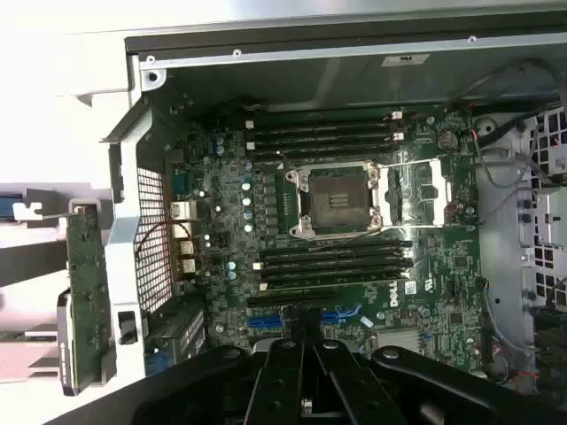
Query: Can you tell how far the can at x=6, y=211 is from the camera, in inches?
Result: I can't find the can in this picture.
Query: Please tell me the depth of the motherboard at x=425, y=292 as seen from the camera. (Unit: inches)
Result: Maybe 14.0 inches.
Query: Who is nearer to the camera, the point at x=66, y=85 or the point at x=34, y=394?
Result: The point at x=66, y=85 is closer.
